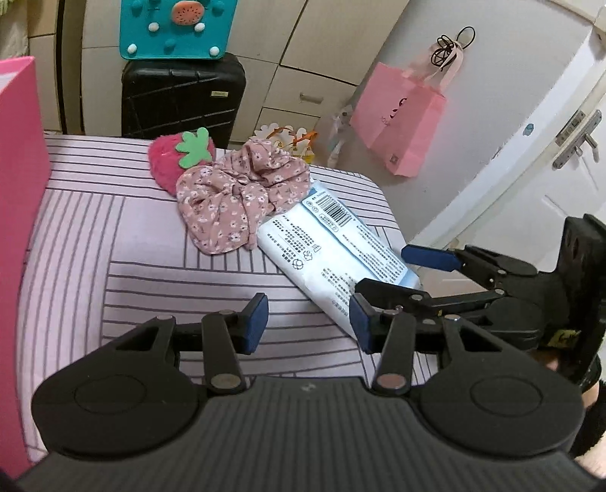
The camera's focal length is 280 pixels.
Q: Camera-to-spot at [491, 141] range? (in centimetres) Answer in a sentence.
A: Its depth is about 53.9cm.
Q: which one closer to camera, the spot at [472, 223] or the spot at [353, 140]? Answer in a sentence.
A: I'd say the spot at [472, 223].
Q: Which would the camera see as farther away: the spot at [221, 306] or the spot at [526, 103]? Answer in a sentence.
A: The spot at [526, 103] is deeper.
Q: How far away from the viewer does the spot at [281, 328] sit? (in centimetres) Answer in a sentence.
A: I'd estimate 19.0cm.
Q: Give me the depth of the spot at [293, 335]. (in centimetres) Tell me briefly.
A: Looks like 19.0cm.
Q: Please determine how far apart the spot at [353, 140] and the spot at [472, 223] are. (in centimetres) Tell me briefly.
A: Roughly 53.5cm.
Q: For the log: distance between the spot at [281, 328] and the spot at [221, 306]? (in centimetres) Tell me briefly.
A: Estimated: 4.4cm.
